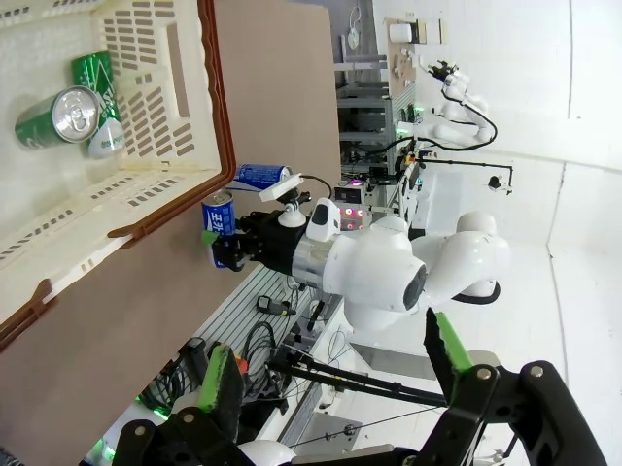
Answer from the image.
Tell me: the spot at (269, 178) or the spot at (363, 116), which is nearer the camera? The spot at (269, 178)
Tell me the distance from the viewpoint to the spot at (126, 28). About 1.1 feet
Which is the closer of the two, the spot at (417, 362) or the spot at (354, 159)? The spot at (417, 362)
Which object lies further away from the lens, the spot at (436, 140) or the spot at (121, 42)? The spot at (436, 140)
